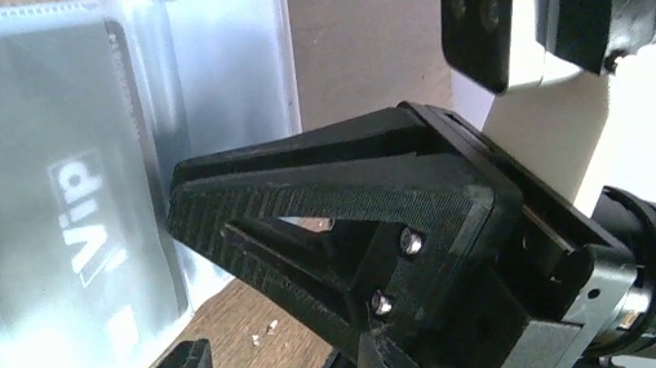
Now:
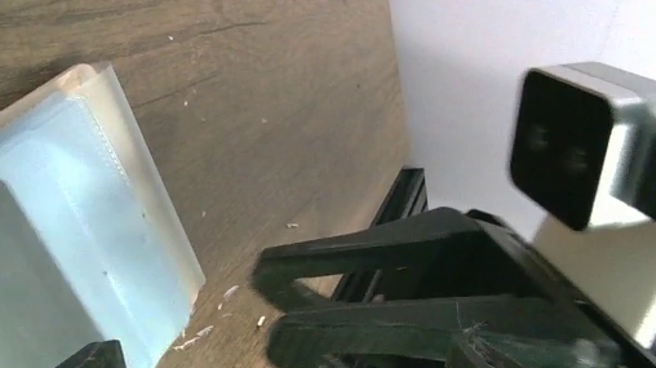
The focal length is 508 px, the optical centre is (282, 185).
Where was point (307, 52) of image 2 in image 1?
[392, 32]
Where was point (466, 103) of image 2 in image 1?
hidden
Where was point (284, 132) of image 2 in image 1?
[372, 94]
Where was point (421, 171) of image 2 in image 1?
hidden
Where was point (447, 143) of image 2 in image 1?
hidden
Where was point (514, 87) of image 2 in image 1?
hidden
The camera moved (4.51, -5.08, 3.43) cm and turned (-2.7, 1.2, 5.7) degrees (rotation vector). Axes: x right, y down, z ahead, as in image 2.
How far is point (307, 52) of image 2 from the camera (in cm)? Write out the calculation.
In image 1: (392, 32)
Lens distortion: small
With the camera's turn undone = (392, 32) rotated by (2.7, -1.2, -5.7) degrees = (365, -4)
Parallax in x = 365 − 307 = 58 px
Pixels from centre = 365 − 282 = 83 px
Depth = (focal length × move right − pixels from centre × move ahead) / parallax = (508 × 4.51 − 83 × 3.43) / 58 = (2291.08 − 284.69) / 58 = 2006.39 / 58 = 34.6 cm
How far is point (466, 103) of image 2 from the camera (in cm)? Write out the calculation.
In image 1: hidden, so can't triangulate
Estimated depth ≈ 61.7 cm
